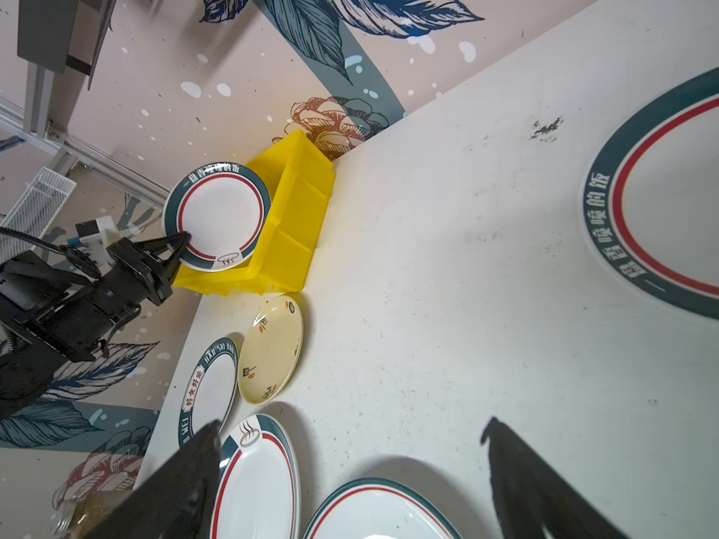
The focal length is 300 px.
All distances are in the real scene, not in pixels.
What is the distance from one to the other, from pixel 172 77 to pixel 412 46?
400 mm

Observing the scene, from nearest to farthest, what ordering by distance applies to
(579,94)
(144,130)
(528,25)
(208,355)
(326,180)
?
(579,94) → (528,25) → (326,180) → (208,355) → (144,130)

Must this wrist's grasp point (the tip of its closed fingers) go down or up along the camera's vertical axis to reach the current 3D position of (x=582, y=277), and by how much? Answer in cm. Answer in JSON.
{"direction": "up", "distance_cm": 4.3}

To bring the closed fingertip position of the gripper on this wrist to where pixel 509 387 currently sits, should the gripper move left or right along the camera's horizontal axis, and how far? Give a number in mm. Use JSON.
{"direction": "right", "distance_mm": 120}

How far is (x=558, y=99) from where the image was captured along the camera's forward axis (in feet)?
1.013

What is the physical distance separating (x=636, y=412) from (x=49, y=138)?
98.0cm

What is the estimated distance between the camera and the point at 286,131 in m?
0.564

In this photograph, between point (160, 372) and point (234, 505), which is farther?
point (160, 372)

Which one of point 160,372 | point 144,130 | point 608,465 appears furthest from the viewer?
point 160,372

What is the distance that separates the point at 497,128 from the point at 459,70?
0.135 meters

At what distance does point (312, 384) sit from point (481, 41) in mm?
467

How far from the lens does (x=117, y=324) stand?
1.329 ft

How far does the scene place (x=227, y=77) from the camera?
491 mm

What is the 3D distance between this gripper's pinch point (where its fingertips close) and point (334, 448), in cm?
26.4

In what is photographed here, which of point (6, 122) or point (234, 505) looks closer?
point (234, 505)

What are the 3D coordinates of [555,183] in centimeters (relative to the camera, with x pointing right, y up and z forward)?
(17.9, 7.4, 27.9)

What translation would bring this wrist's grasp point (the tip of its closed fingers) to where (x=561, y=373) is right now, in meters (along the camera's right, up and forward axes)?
(0.148, -0.021, 0.127)

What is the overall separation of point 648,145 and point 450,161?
18.2 centimetres

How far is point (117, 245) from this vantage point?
403 millimetres

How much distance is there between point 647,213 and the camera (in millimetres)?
226

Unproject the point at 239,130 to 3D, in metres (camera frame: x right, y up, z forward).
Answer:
(-0.233, 0.254, 0.579)

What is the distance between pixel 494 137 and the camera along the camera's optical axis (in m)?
0.346

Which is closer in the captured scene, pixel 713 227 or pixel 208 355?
pixel 713 227

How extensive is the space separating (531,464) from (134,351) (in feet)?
2.801

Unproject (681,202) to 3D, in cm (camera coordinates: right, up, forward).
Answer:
(22.7, 4.5, 21.6)

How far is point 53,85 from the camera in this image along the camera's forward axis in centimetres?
54.1

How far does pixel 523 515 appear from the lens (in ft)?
0.263
